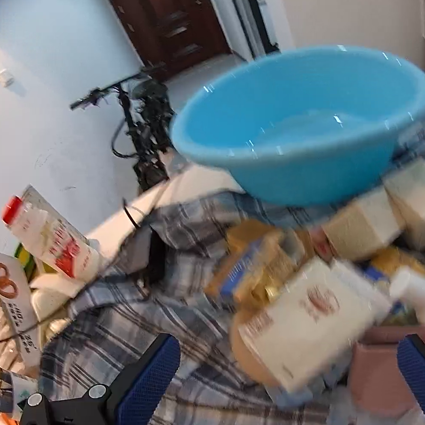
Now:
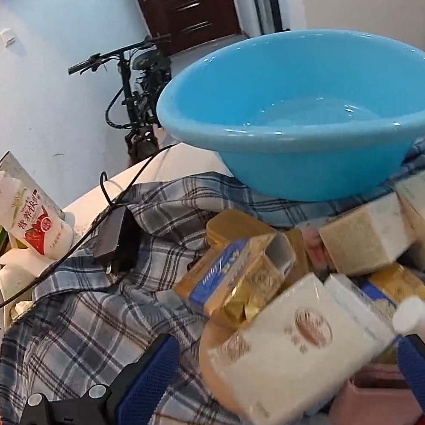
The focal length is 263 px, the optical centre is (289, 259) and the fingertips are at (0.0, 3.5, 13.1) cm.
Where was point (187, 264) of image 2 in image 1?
[212, 271]
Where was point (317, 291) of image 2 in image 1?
[323, 271]
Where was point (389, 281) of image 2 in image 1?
[387, 262]
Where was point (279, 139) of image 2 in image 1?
[280, 153]
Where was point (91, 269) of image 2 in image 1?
[123, 285]
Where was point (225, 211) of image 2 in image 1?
[241, 222]
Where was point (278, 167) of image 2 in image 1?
[282, 178]
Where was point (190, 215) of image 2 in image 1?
[210, 229]
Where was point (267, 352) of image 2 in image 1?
[287, 322]
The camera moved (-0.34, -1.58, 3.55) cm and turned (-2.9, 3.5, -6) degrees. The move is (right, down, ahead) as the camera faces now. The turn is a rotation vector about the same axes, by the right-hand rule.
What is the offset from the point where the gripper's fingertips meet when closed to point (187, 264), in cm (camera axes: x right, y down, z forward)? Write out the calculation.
In image 1: (212, 271)
Lens distortion: small
Corrected for the turn = (212, 271) rotated by (2.9, -3.5, 6) degrees = (194, 249)
Disparity in y = 249 − 264 = -15 px
Pixels from centre = 249 − 259 = -10 px
Depth = (focal length × move down − pixels from centre × move ahead) / disparity = (263 × (-1.58) − (-10) × 3.55) / (-15) = (-415.54 − (-35.5)) / (-15) = -380.04 / (-15) = 25.3 cm
Right of the camera ≈ -10.3 cm
Down from the camera ≈ 0.5 cm
Offset = (right, down, depth) − fingertips = (-10.3, 0.5, 25.3) − (0.0, 3.5, 13.1) = (-10.3, -3.0, 12.2) cm
If I closed now, would that point be between the fingertips? no
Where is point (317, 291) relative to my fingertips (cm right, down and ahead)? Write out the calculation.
In image 1: (323, 271)
Lens distortion: small
Corrected for the turn = (323, 271) rotated by (2.9, -3.5, 6) degrees = (306, 260)
Disparity in y = 260 − 291 = -31 px
Pixels from centre = 260 − 259 = 1 px
Depth = (focal length × move down − pixels from centre × move ahead) / disparity = (263 × (-1.58) − 1 × 3.55) / (-31) = (-415.54 − 3.55) / (-31) = -419.09 / (-31) = 13.5 cm
Right of the camera = (x − centre x) × depth / focal length = (317 − 289) × 13.5 / 263 = 1.4 cm
Down from the camera = (y − centre y) × depth / focal length = (291 − 259) × 13.5 / 263 = 1.6 cm
Offset = (right, down, depth) − fingertips = (1.4, 1.6, 13.5) − (0.0, 3.5, 13.1) = (1.4, -1.9, 0.4) cm
If I closed now, would that point be between the fingertips? maybe
